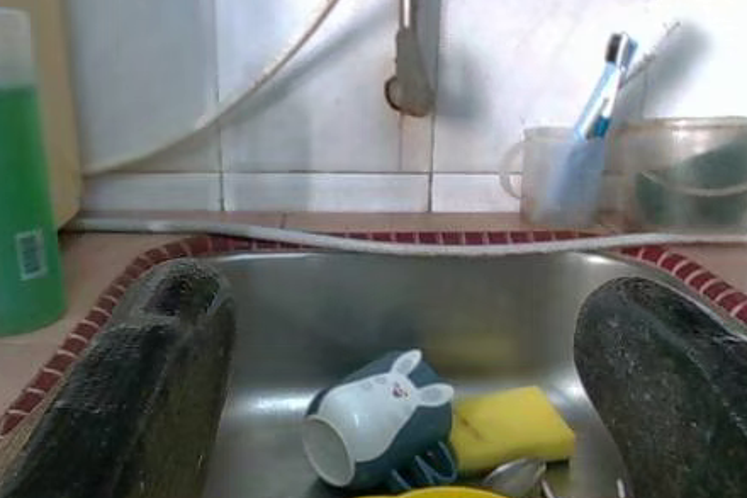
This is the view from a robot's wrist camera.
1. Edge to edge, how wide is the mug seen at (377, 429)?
113 mm.
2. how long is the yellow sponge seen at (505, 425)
92 mm.
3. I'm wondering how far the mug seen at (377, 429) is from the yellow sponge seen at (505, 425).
119 mm.
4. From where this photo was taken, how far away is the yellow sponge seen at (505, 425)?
536 mm.
